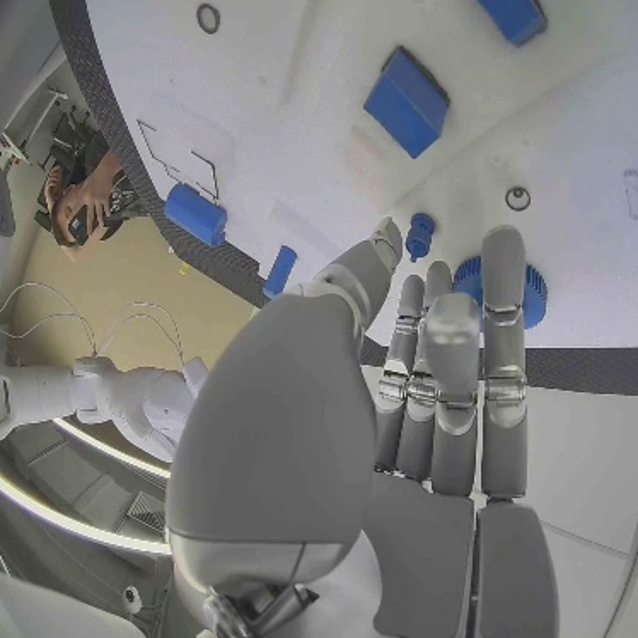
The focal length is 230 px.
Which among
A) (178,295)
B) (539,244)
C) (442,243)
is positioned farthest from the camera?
(178,295)

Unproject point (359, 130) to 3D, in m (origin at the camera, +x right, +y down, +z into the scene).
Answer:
(0.015, -0.064, 0.085)

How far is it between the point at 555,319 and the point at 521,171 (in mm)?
103

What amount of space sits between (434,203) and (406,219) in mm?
20

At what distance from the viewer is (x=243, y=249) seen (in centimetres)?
30.0

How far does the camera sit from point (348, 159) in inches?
4.04

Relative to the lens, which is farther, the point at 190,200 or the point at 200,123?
the point at 190,200

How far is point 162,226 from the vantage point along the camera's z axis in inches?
16.61

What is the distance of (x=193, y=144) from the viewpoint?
0.400 ft

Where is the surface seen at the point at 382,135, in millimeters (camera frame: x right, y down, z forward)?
(24, -61, 82)

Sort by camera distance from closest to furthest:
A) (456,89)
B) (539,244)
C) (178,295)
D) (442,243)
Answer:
1. (456,89)
2. (539,244)
3. (442,243)
4. (178,295)

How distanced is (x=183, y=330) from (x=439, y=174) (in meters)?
1.96

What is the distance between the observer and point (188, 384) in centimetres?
31.2

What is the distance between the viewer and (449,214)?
0.324ft

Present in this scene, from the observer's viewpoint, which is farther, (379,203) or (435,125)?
(379,203)

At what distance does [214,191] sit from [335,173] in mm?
98

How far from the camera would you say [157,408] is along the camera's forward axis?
288 millimetres

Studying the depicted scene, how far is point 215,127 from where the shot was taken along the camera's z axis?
122 millimetres

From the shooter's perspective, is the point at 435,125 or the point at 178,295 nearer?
the point at 435,125

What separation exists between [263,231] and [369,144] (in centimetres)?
15.5

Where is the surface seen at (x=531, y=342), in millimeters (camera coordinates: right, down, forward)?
(172, 13, 137)

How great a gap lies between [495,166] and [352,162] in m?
0.07

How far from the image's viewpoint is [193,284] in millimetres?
1729
